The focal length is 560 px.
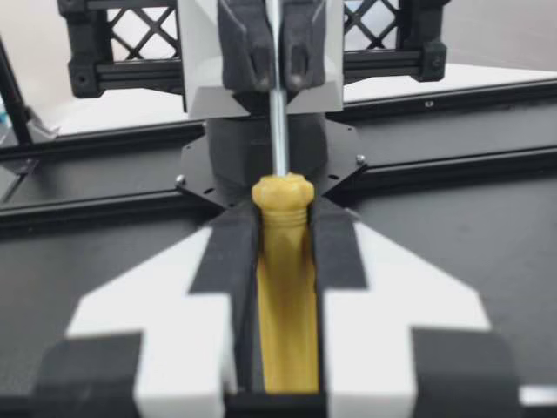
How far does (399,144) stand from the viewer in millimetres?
682

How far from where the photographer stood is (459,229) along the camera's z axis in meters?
0.520

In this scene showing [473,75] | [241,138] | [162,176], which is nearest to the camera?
[241,138]

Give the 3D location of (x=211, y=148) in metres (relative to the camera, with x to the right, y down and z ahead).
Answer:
(-0.067, -0.071, 0.576)

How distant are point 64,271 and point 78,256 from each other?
0.023 m

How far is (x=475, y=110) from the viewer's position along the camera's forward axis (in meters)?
0.744

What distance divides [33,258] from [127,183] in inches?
6.03

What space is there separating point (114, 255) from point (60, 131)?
319 millimetres

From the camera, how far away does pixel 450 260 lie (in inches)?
19.00

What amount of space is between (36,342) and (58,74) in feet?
1.448

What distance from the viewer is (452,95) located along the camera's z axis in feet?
2.469

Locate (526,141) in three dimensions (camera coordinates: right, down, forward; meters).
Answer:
(0.298, -0.090, 0.659)

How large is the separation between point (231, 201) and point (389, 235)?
0.515 feet

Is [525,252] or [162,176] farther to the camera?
[162,176]

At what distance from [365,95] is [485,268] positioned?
16.05 inches

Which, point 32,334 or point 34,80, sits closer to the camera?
point 32,334

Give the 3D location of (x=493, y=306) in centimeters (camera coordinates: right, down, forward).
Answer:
(16.9, 7.0, 43.0)

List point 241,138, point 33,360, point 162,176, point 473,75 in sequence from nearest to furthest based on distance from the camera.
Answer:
point 33,360 < point 241,138 < point 162,176 < point 473,75

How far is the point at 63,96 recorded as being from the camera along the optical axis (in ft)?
2.542

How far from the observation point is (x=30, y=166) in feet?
2.360

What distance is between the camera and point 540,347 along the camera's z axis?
392mm

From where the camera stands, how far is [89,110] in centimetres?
81.5

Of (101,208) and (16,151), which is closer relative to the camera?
(101,208)
